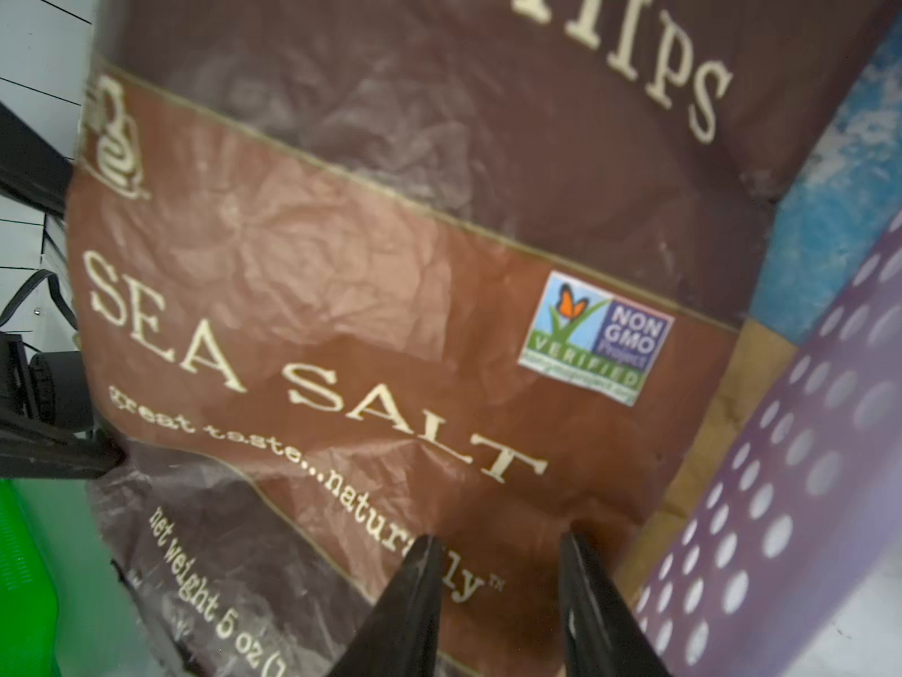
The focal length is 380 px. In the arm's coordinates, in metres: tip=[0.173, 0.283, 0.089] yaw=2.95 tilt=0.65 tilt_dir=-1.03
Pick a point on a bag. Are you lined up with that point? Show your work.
Bag: at (499, 537)
Spot straight below the gripper: (501, 555)
Offset right in the picture: about 0.001 m
Offset up in the picture: about 0.006 m
Picture right, in the arm's axes = (cos(yaw), sin(yaw)) = (cos(2.95), sin(2.95)) = (-0.982, 0.190)
Picture up, in the arm's axes = (-sin(yaw), cos(yaw)) = (-0.190, -0.982)
Move = offset right * picture right + offset up * picture up = 0.001 * (-0.982, 0.190) + 0.006 * (-0.190, -0.982) = (-0.002, -0.006) m
New position = tip + move = (0.173, 0.283) + (-0.002, -0.006) = (0.171, 0.277) m
Length of the move = sqrt((-0.002)^2 + (-0.006)^2) = 0.006 m
Lined up (within 0.02 m)? 0.006 < 0.02, so yes
